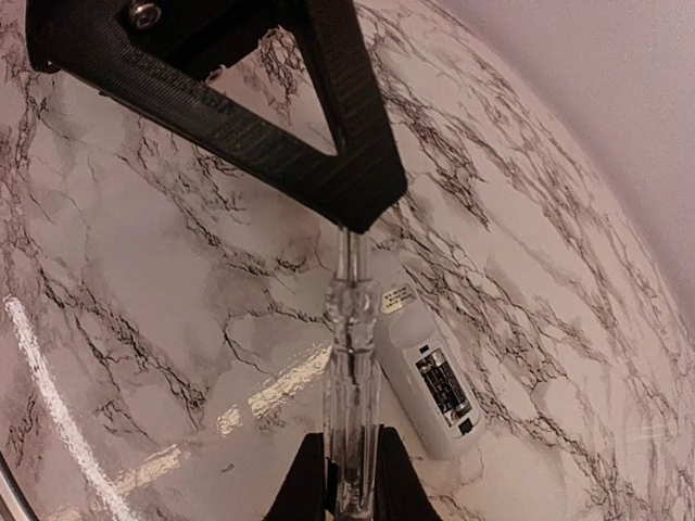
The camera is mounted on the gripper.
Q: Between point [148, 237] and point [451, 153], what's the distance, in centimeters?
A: About 27.2 cm.
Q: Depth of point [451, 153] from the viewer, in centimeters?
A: About 33.7 cm.
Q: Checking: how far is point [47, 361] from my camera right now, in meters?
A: About 0.155 m.
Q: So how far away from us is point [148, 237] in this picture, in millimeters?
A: About 205 mm.
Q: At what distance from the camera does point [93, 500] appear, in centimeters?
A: About 13.5 cm.
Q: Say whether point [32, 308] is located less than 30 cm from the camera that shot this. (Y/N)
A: Y.
